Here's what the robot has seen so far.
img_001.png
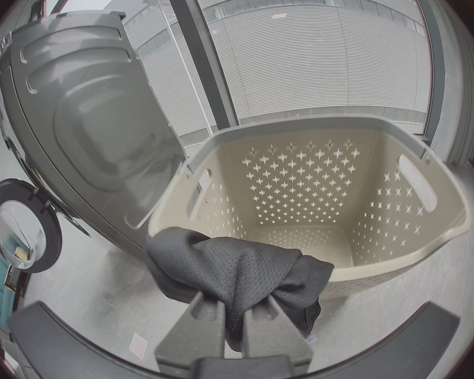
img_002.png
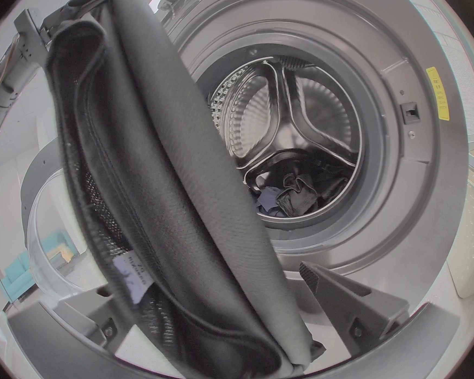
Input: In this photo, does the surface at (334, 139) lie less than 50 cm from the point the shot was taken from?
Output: Yes.
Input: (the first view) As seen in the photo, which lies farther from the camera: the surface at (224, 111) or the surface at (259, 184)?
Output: surface at (224, 111)
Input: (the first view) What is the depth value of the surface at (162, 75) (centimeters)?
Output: 57.1
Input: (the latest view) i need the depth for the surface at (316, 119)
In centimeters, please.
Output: 34.4
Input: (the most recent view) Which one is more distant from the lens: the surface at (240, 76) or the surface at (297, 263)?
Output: surface at (240, 76)
